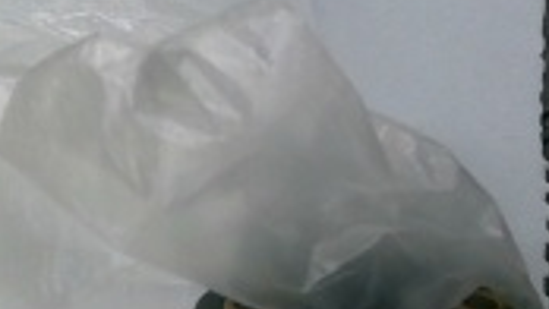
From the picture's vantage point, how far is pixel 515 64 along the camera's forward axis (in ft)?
0.377

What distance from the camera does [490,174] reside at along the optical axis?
96mm

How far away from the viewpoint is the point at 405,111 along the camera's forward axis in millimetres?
120

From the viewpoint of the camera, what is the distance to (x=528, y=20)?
116mm

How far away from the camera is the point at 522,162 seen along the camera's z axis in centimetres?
9.5

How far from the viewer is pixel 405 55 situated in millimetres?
123

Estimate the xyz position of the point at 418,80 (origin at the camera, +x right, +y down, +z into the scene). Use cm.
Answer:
(2.5, -1.3, 12.1)

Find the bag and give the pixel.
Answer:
(250, 162)

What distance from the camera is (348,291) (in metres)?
0.078

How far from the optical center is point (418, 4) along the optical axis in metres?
0.124
